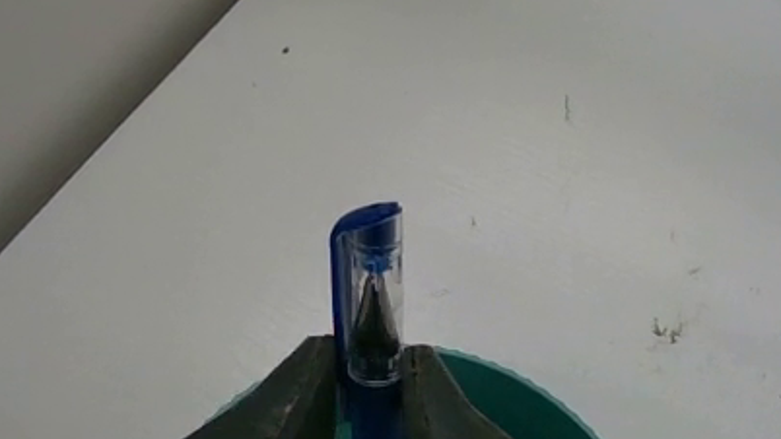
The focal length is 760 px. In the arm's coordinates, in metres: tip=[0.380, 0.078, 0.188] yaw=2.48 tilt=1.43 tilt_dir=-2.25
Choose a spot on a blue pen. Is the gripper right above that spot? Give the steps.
Blue pen: pixel (370, 280)
Where the gripper would land: (366, 356)
Error right in the picture: about 0.000 m
Error up in the picture: about 0.006 m
Picture right, in the arm's axes = (cos(yaw), sin(yaw)) = (cos(2.48), sin(2.48)) = (-0.789, 0.614)
Picture up, in the arm's axes = (-sin(yaw), cos(yaw)) = (-0.614, -0.789)
Move = error right * picture right + error up * picture up = 0.000 * (-0.789, 0.614) + 0.006 * (-0.614, -0.789) = (-0.004, -0.005) m
New position = tip + move = (0.380, 0.078) + (-0.004, -0.005) = (0.376, 0.073) m
Distance to move = sqrt((-0.004)^2 + (-0.005)^2) = 0.006 m
Lined up (within 0.02 m)? 0.006 < 0.02, so yes
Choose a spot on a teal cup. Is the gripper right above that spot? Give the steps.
Teal cup: pixel (554, 418)
Where the gripper would land: (366, 356)
Error right in the picture: about 0.059 m
Error up in the picture: about 0.018 m (as if seen from straight overhead; perspective puts the point's pixel below the landing spot)
Picture right, in the arm's axes = (cos(yaw), sin(yaw)) = (cos(2.48), sin(2.48)) = (-0.789, 0.614)
Picture up, in the arm's axes = (-sin(yaw), cos(yaw)) = (-0.614, -0.789)
Move = error right * picture right + error up * picture up = 0.059 * (-0.789, 0.614) + 0.018 * (-0.614, -0.789) = (-0.058, 0.022) m
New position = tip + move = (0.380, 0.078) + (-0.058, 0.022) = (0.322, 0.100) m
Distance to move = sqrt((-0.058)^2 + 0.022^2) = 0.062 m
Lined up (within 0.02 m)? 0.062 >= 0.02, so no
